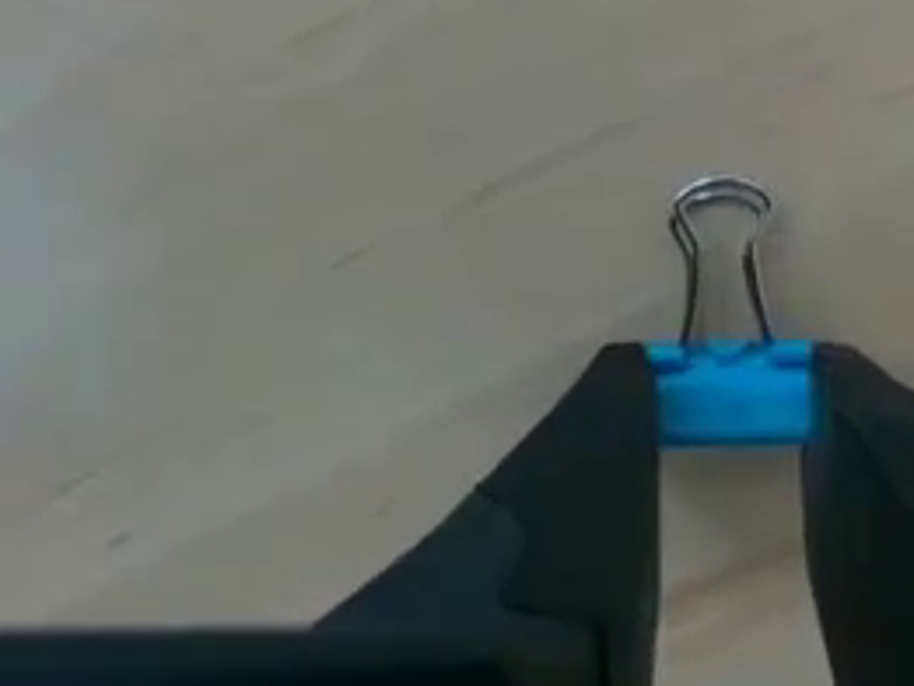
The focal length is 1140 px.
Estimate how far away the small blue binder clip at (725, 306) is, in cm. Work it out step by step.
Actual span ~ 2.4 cm
Edge pixels: (714, 176), (738, 444)
Span in the image = sqrt((738 - 714)**2 + (444 - 176)**2) = 269 px
Distance from the camera = focal length * actual span / span in the image = 1140 * 2.4 / 269 = 10.2 cm
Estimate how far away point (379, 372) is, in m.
0.110
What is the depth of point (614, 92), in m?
0.099
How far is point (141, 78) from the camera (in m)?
0.098
